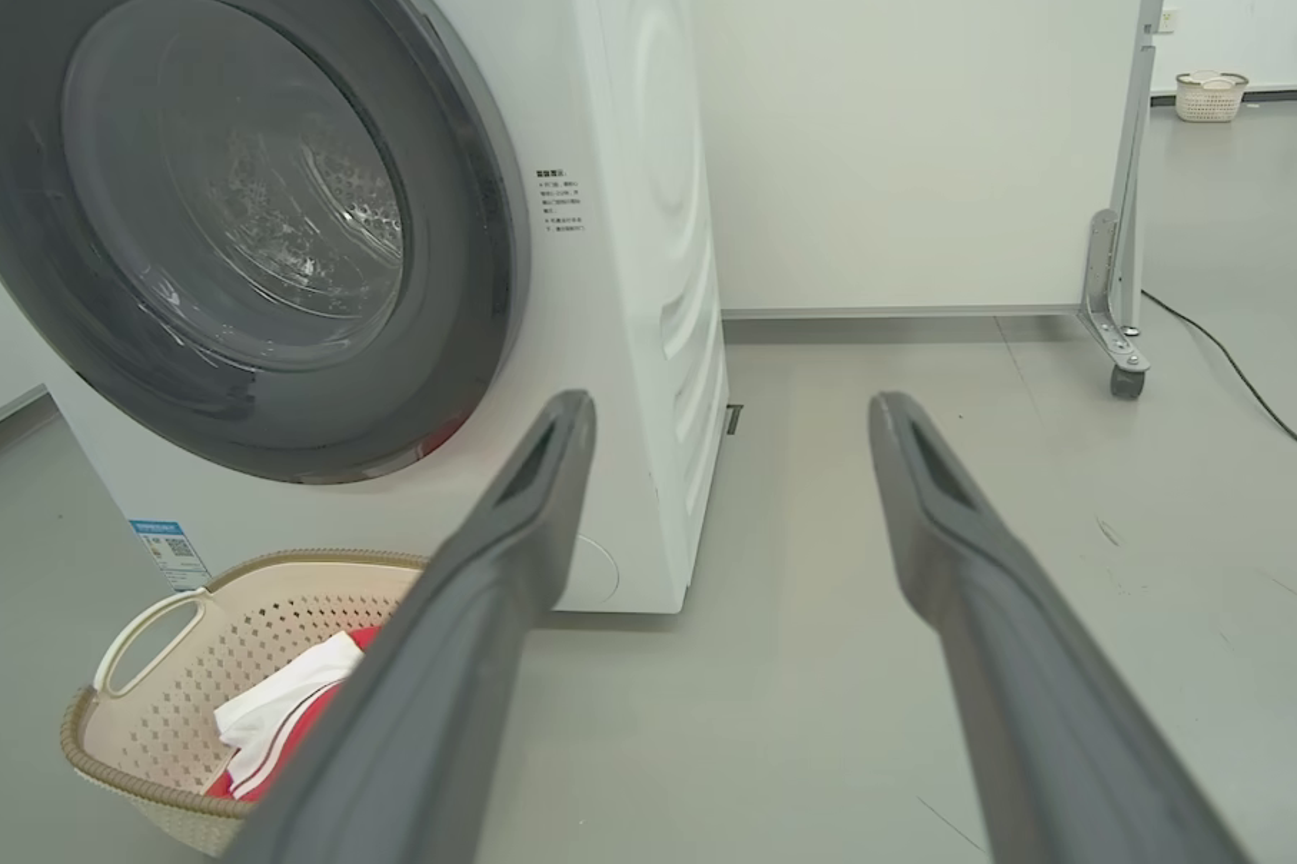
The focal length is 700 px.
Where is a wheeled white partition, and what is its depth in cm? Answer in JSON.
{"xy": [1121, 306], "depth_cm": 110.1}
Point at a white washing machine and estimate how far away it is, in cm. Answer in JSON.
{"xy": [635, 206], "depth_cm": 57.7}
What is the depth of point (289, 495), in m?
0.698
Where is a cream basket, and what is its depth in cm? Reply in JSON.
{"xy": [148, 705], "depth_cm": 57.4}
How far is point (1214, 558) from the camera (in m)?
0.732
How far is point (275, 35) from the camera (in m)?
0.474
